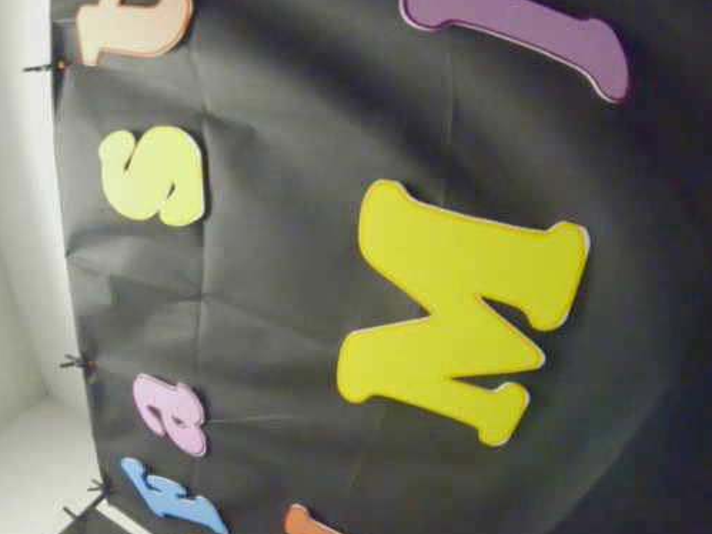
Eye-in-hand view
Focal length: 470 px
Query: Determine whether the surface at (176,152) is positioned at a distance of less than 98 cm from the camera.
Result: Yes.
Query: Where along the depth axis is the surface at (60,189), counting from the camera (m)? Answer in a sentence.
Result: The distance between the lens and the surface at (60,189) is 0.856 m.
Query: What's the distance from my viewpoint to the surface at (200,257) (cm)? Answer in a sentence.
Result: The range from the camera to the surface at (200,257) is 73.9 cm.
